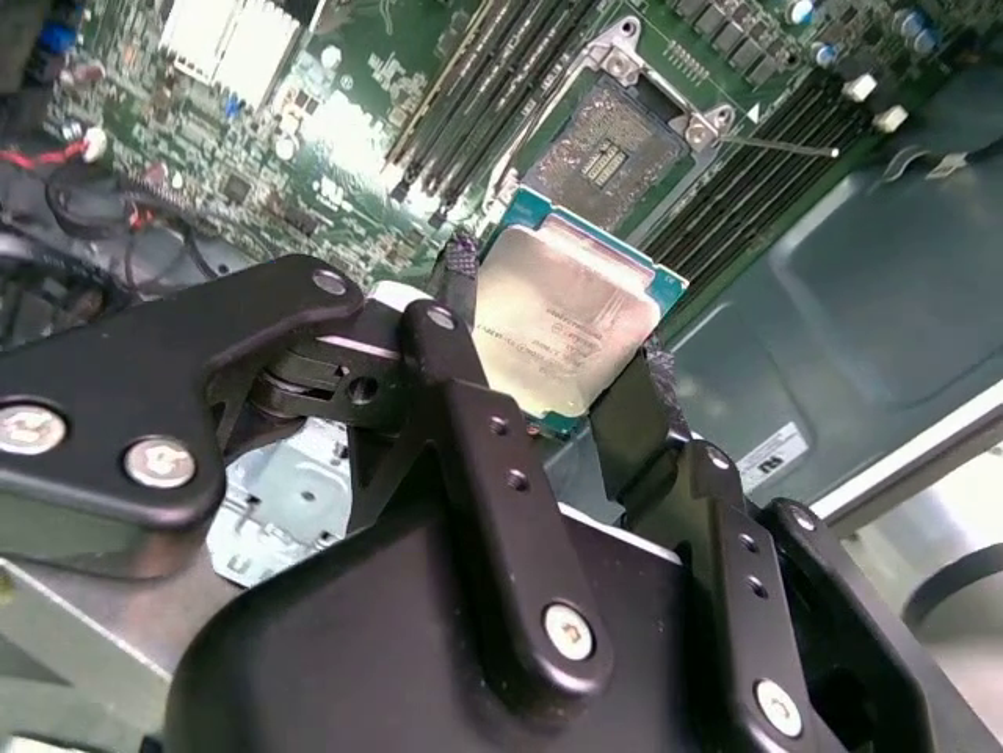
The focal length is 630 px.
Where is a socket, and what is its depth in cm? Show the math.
Position in the image: (615, 149)
Edges: (569, 121), (657, 184)
Size in pixels = sqrt((657 - 569)^2 + (184 - 121)^2) = 108 px
Real size: about 4.9 cm
Depth = focal length * real size / size in pixels = 630 * 4.9 / 108 = 28.6 cm
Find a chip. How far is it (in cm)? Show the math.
Position in the image: (572, 300)
Edges: (477, 270), (627, 361)
Size in pixels = sqrt((627 - 477)^2 + (361 - 270)^2) = 175 px
Real size: about 4.2 cm
Depth = focal length * real size / size in pixels = 630 * 4.2 / 175 = 15.1 cm
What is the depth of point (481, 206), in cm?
29.5
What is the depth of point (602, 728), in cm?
6.2
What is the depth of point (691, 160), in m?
0.277
